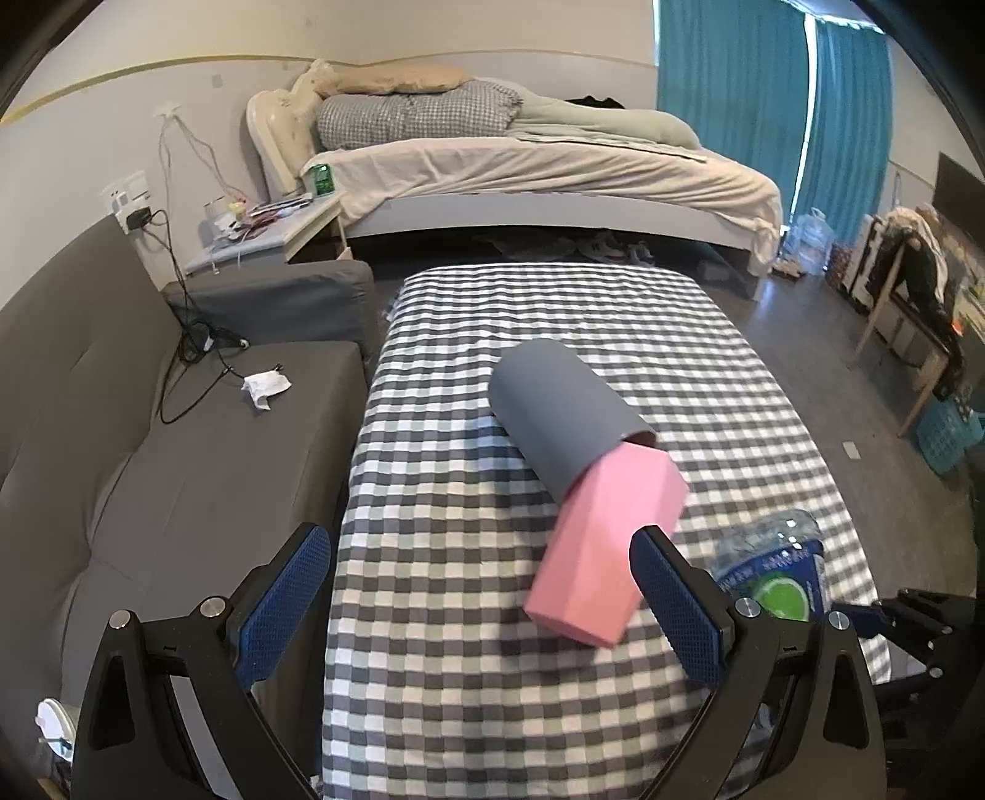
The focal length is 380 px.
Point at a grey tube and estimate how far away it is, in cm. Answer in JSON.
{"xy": [559, 412], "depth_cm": 20.5}
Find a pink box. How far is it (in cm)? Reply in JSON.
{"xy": [583, 596], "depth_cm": 14.7}
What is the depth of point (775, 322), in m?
1.266
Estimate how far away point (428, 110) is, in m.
1.110
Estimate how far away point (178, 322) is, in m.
0.681
